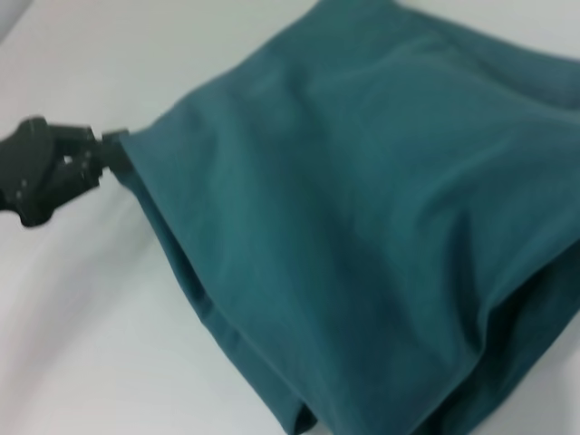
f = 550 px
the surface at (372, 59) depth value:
367 millimetres
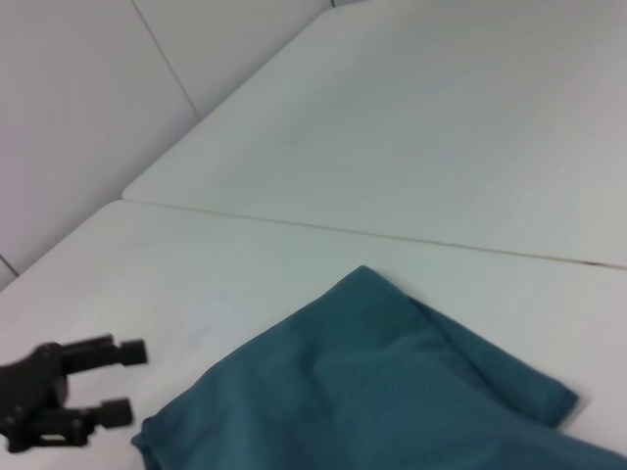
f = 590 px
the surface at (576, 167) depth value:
537 millimetres
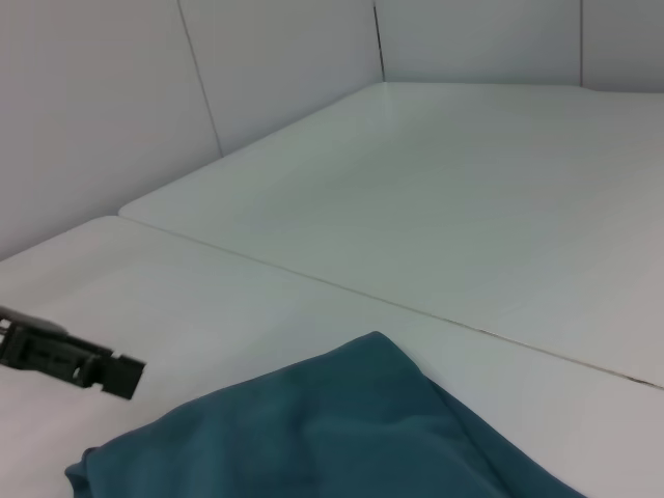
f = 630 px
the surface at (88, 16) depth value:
811 millimetres
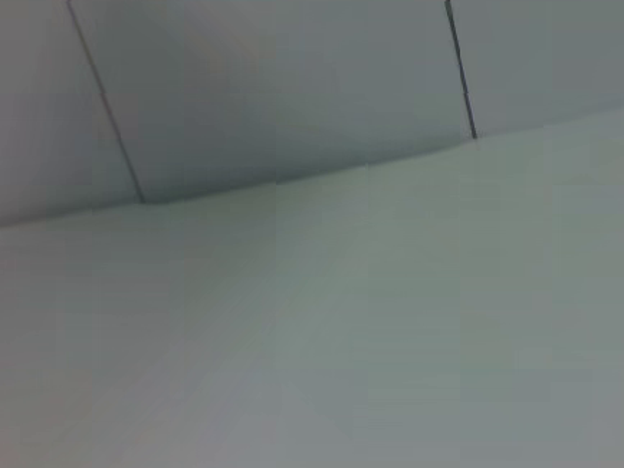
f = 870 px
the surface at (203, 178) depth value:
989 millimetres
